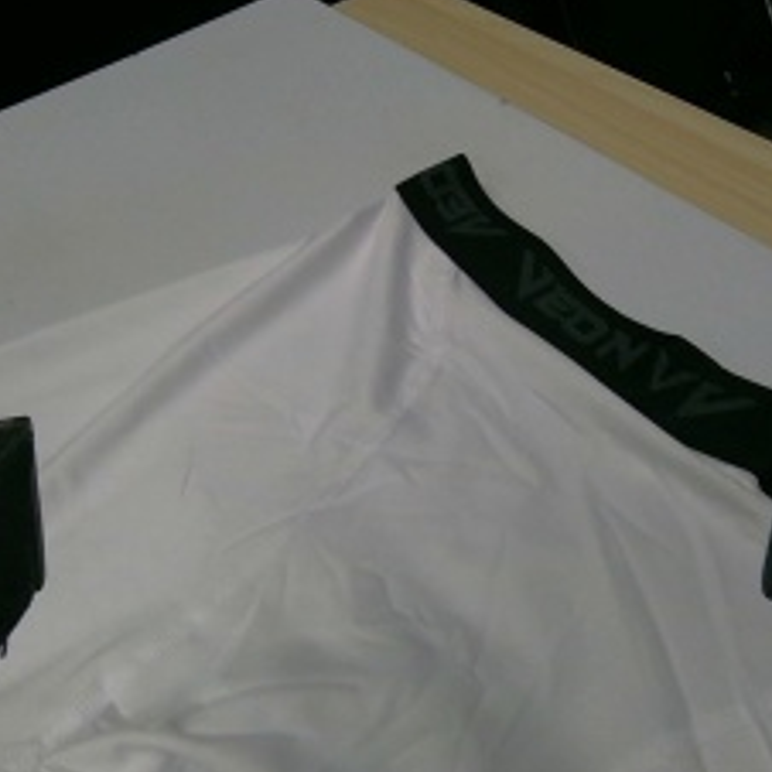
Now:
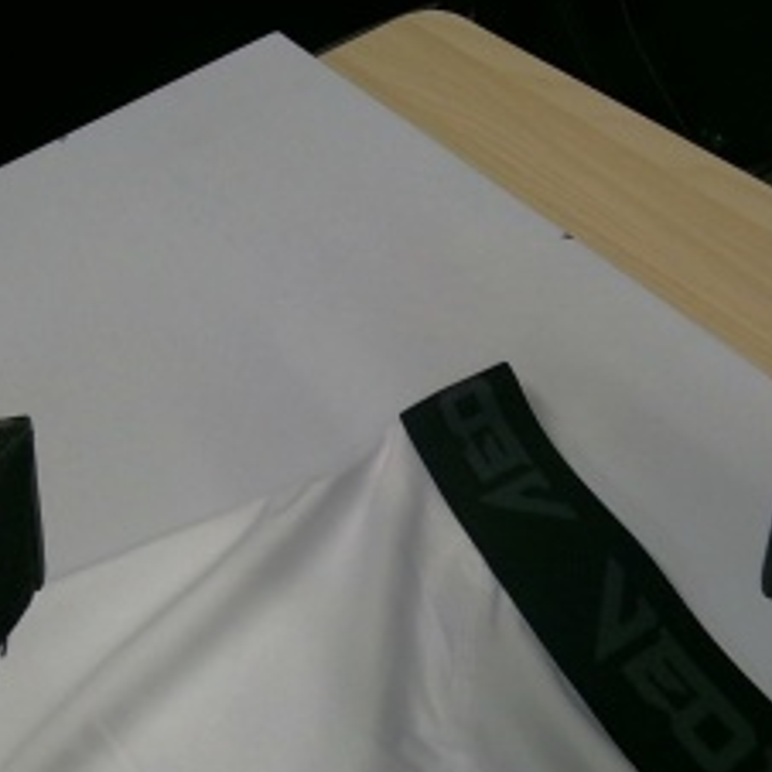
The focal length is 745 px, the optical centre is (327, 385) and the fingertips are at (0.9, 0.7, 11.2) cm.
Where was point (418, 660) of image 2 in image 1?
[411, 307]
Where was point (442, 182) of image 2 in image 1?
[418, 73]
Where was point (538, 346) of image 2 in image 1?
[483, 153]
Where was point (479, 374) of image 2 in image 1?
[445, 161]
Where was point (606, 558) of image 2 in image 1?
[524, 252]
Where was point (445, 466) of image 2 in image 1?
[424, 213]
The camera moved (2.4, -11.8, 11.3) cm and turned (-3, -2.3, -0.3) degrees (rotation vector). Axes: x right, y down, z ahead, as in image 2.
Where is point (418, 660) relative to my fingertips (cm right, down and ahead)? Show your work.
Match in image 1: (411, 307)
Lens distortion: small
Corrected for the turn = (411, 307) rotated by (3, 2.3, 0.3) degrees = (443, 267)
Shift in y = 267 - 660 = -393 px
Pixels from centre = 267 - 385 = -118 px
Depth = (focal length * move down - pixels from centre * move ahead) / shift = (745 * (-11.8) - (-118) * 11.3) / (-393) = (-8791 - (-1333.4)) / (-393) = -7457.6 / (-393) = 19.0 cm
Right of the camera = (x - centre x) * depth / focal length = (418 - 327) * 19.0 / 745 = 2.3 cm
Down from the camera = (y - centre y) * depth / focal length = (660 - 385) * 19.0 / 745 = 7.0 cm
Offset = (right, down, depth) - fingertips = (2.3, 7.0, 19.0) - (0.9, 0.7, 11.2) = (1.4, 6.3, 7.8) cm
Is that point where the fingertips would close? no
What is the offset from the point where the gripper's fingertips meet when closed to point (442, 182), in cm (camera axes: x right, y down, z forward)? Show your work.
Match in image 1: (418, 73)
Lens distortion: small
Corrected for the turn = (418, 73) rotated by (3, 2.3, 0.3) degrees = (453, 25)
Shift in y = 25 - 182 = -157 px
Pixels from centre = 25 - 385 = -360 px
Depth = (focal length * move down - pixels from centre * move ahead) / shift = (745 * (-11.8) - (-360) * 11.3) / (-157) = (-8791 - (-4068)) / (-157) = -4723 / (-157) = 30.1 cm
Right of the camera = (x - centre x) * depth / focal length = (442 - 327) * 30.1 / 745 = 4.6 cm
Down from the camera = (y - centre y) * depth / focal length = (182 - 385) * 30.1 / 745 = -8.2 cm
Offset = (right, down, depth) - fingertips = (4.6, -8.2, 30.1) - (0.9, 0.7, 11.2) = (3.7, -8.9, 18.9) cm
Is that point where the fingertips would close? no
